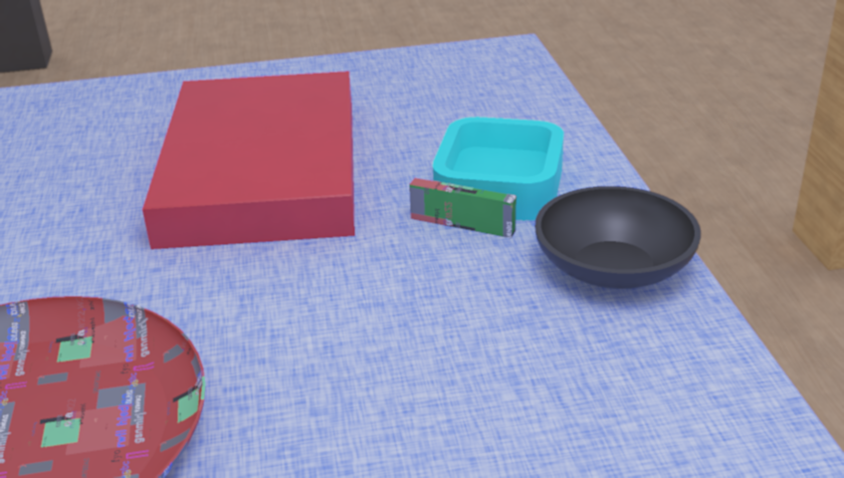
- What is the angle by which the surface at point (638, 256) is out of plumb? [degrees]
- about 90 degrees
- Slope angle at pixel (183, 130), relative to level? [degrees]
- about 0 degrees
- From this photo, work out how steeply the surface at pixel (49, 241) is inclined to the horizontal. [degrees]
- about 0 degrees
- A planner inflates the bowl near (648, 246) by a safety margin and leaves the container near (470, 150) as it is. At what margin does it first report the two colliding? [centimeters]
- about 1.9 cm
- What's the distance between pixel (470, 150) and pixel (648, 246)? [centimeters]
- about 15.5 cm
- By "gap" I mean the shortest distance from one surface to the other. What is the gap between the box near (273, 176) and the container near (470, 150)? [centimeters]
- about 5.1 cm
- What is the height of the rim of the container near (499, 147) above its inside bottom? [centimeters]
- about 1.9 cm
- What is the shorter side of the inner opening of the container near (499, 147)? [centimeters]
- about 6.2 cm
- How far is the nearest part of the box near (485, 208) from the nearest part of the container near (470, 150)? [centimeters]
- about 0.6 cm
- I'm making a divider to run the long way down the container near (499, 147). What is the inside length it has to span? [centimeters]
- about 7.0 cm
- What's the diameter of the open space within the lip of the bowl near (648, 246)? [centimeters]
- about 8.5 cm
